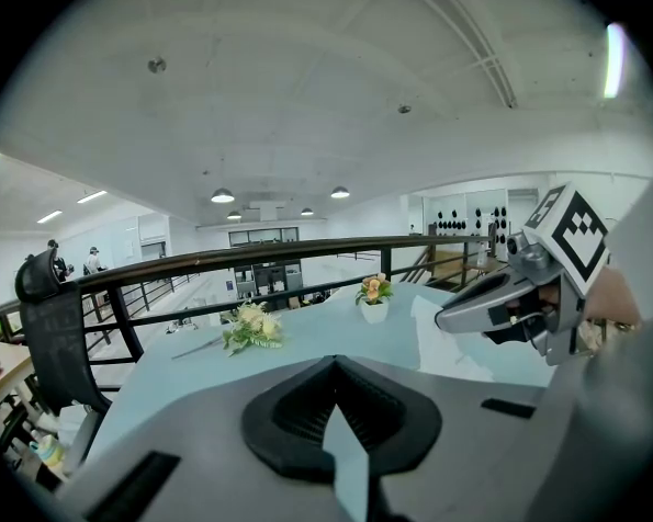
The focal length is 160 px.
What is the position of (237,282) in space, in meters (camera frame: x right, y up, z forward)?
(-3.580, -0.828, 6.191)

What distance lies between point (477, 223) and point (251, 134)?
5.785 meters

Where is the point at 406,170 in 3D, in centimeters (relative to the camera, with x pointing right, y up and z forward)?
(181.3, 210.5, 333.9)

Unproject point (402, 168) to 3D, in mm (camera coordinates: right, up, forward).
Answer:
(1740, 2188, 3404)

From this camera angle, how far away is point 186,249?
4.277 metres

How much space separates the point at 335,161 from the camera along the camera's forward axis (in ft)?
14.095

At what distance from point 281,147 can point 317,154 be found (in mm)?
945

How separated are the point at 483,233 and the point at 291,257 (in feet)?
16.857

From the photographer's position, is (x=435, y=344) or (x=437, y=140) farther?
(x=437, y=140)

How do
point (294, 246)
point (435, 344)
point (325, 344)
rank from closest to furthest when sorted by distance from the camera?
point (435, 344) < point (325, 344) < point (294, 246)

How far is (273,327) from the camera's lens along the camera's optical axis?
398 mm

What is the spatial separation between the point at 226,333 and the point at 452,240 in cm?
170.5

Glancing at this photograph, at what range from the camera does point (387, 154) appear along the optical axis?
3536mm

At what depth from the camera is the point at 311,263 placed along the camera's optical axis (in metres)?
7.017

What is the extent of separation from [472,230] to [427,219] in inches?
54.35

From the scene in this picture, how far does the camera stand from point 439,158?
265.3 cm

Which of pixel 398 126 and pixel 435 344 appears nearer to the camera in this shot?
pixel 435 344

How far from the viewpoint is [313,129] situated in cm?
299.6

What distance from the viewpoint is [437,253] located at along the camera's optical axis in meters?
3.426

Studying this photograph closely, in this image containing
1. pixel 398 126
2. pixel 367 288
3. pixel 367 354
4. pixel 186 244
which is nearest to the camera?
pixel 367 354

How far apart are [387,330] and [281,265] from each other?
6957mm

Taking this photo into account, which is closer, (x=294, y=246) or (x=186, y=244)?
(x=294, y=246)

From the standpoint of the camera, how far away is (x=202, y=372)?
27.2cm
